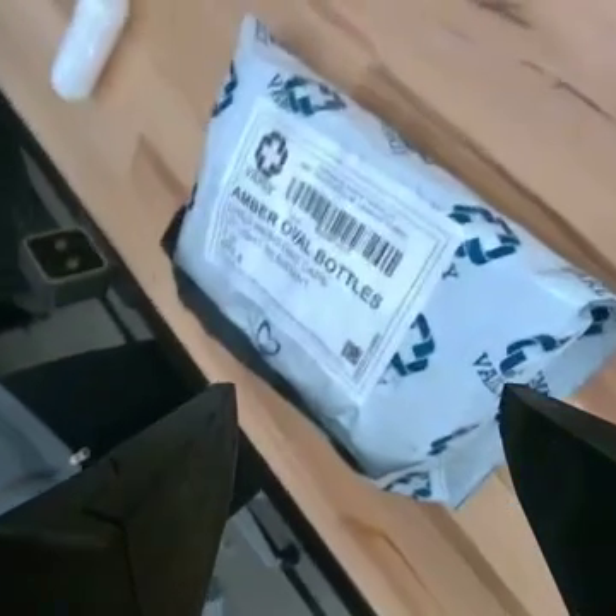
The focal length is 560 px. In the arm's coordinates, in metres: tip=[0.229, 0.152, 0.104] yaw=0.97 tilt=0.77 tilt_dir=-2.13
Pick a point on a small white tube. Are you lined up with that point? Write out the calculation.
Small white tube: pixel (93, 33)
Going straight down, the gripper lands at: (551, 299)
Gap right in the image: about -0.270 m
Gap up in the image: about 0.085 m
Image right, in the arm's axes = (cos(yaw), sin(yaw)) = (cos(0.97), sin(0.97)) = (0.565, 0.825)
Image up, in the arm's axes = (-sin(yaw), cos(yaw)) = (-0.825, 0.565)
Move = gap right * image right + gap up * image up = -0.270 * (0.565, 0.825) + 0.085 * (-0.825, 0.565) = (-0.223, -0.175) m
New position = tip + move = (0.229, 0.152) + (-0.223, -0.175) = (0.006, -0.023) m
Distance to move = sqrt((-0.223)^2 + (-0.175)^2) = 0.283 m
Lined up (within 0.02 m)? 0.283 >= 0.02, so no
